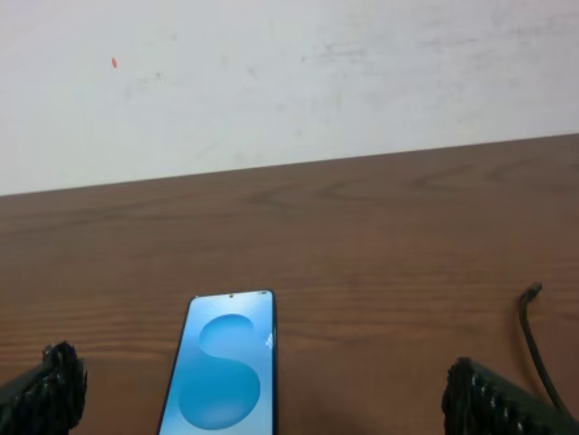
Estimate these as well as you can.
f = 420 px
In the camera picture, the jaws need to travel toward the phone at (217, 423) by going down.
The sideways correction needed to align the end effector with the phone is 3 cm to the left.
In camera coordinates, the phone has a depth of 26 cm.
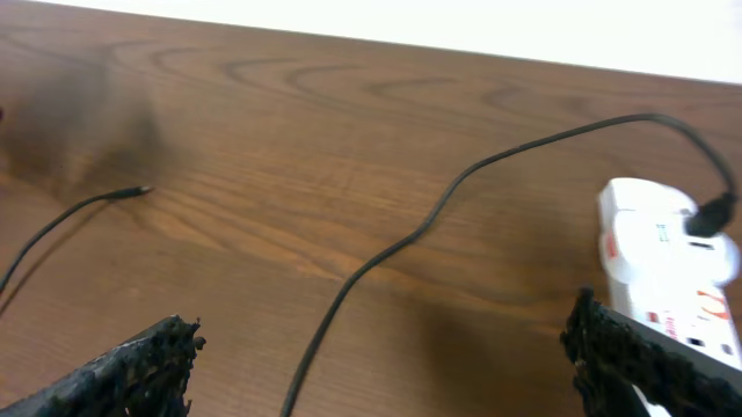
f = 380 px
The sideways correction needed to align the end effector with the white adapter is 19 cm to the right.
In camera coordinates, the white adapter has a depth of 24 cm.
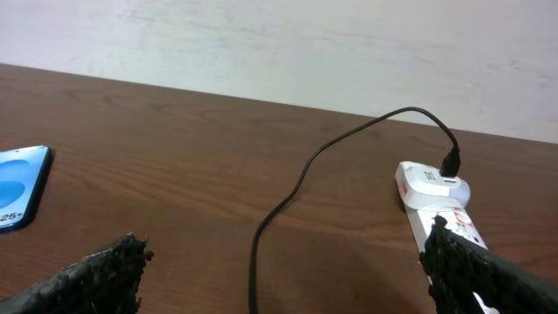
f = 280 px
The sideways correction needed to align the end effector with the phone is 32 cm to the left.
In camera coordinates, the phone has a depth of 36 cm.
